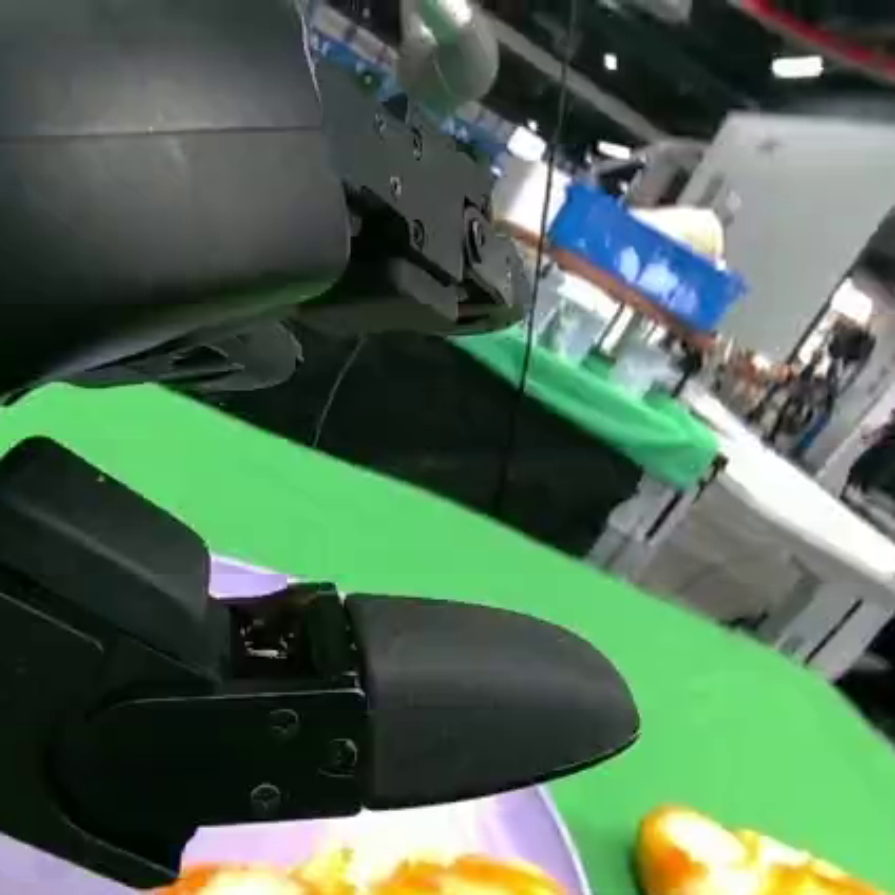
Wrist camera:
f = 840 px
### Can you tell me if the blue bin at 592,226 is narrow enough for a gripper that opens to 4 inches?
yep

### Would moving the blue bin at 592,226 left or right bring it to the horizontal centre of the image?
left

